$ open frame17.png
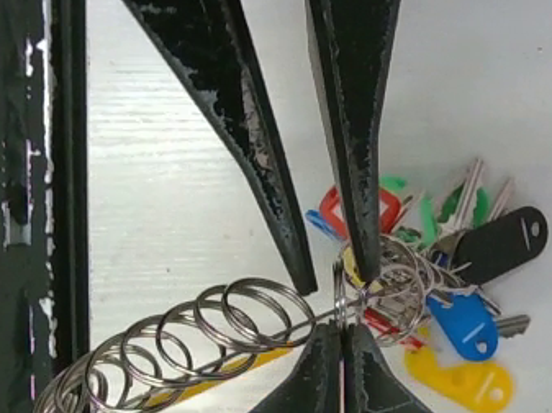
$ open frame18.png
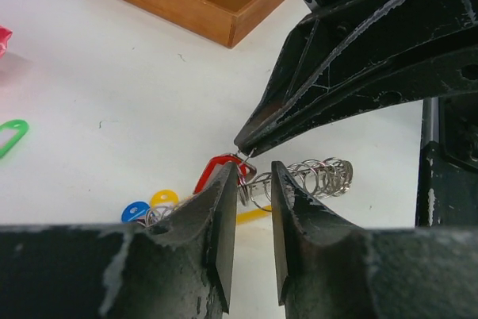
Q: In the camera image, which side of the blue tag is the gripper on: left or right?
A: right
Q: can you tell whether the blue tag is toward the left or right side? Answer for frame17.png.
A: right
